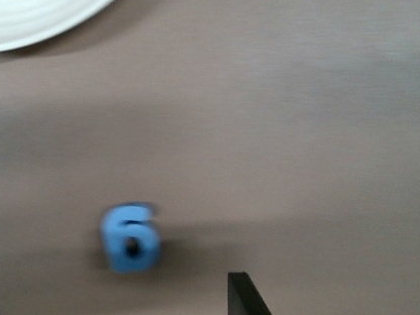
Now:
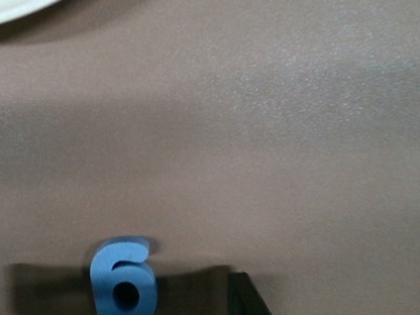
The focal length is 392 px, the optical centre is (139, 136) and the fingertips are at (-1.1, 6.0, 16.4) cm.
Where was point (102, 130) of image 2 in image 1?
[110, 122]
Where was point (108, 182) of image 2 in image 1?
[115, 162]
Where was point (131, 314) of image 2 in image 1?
[139, 262]
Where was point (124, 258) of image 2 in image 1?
[131, 218]
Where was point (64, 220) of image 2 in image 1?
[80, 190]
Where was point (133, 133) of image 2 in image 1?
[136, 124]
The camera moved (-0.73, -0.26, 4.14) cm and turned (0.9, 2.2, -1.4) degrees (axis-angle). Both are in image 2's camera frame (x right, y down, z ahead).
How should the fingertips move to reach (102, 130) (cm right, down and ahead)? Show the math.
In image 1: (110, 122)
Lens distortion: small
Without the rotation = (110, 122) rotated by (-0.9, -2.2, 1.4) degrees = (95, 127)
Disparity in x = 95 - 102 = -7 px, too small to triangulate
Depth ~ 14.8 cm
Right of the camera = (x - centre x) * depth / focal length = (102 - 139) * 14.8 / 392 = -1.4 cm
Down from the camera = (y - centre y) * depth / focal length = (130 - 136) * 14.8 / 392 = -0.2 cm
From the fingertips = (right, down, depth) - fingertips = (-1.4, -0.2, 14.8) - (-1.1, 6.0, 16.4) = (-0.3, -6.2, -1.6) cm
Between the fingers? no
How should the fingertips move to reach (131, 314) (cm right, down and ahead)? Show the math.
In image 1: (139, 262)
Lens distortion: small
Without the rotation = (139, 262) rotated by (-0.9, -2.2, 1.4) degrees = (121, 269)
Disparity in y = 269 - 314 = -45 px
Pixels from centre = 269 - 136 = 133 px
Depth = (focal length * move down - pixels from centre * move ahead) / disparity = (392 * (-0.26) - 133 * 4.14) / (-45) = (-101.92 - 550.62) / (-45) = -652.54 / (-45) = 14.5 cm
Right of the camera = (x - centre x) * depth / focal length = (131 - 139) * 14.5 / 392 = -0.3 cm
Down from the camera = (y - centre y) * depth / focal length = (314 - 136) * 14.5 / 392 = 6.6 cm
From the fingertips = (right, down, depth) - fingertips = (-0.3, 6.6, 14.5) - (-1.1, 6.0, 16.4) = (0.8, 0.6, -1.9) cm
Between the fingers? yes
